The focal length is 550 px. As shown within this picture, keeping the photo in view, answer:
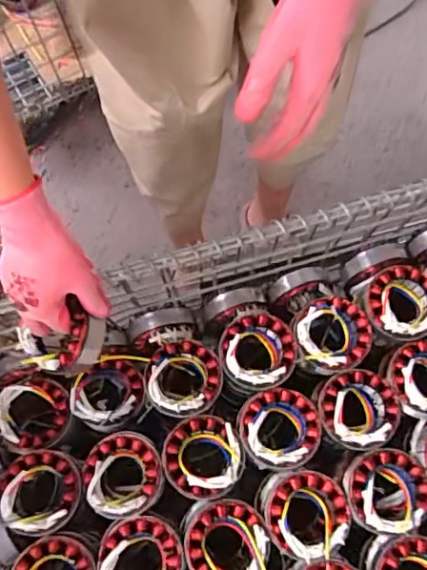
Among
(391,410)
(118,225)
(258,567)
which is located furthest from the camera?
(118,225)

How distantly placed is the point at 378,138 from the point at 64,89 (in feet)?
2.176

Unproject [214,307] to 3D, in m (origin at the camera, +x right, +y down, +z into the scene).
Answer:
(0.002, 0.030, 0.710)

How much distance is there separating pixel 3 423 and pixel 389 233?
520mm

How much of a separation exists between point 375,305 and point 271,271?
5.66 inches

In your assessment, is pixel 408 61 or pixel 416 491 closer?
pixel 416 491

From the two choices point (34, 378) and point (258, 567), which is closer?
point (258, 567)

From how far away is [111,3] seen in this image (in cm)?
58.0

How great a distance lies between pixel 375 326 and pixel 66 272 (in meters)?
0.350

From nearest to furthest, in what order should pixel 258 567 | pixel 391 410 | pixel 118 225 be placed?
pixel 258 567 < pixel 391 410 < pixel 118 225

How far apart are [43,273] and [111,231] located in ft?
2.301

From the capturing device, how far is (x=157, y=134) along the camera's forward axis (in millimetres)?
672

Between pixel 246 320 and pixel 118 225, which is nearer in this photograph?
pixel 246 320

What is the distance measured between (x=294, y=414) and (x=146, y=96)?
0.395 m

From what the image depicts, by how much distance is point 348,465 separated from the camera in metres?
0.605

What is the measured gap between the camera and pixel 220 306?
2.338ft

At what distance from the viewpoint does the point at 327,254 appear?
0.689m

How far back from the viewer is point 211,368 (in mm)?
612

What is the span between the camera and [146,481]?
0.585m

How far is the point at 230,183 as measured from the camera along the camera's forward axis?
117.5 centimetres

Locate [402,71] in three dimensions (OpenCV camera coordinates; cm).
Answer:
(42.4, -47.8, 124.6)

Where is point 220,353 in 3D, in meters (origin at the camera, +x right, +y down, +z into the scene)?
(0.008, 0.077, 0.612)

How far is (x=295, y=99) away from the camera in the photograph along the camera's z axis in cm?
41.8
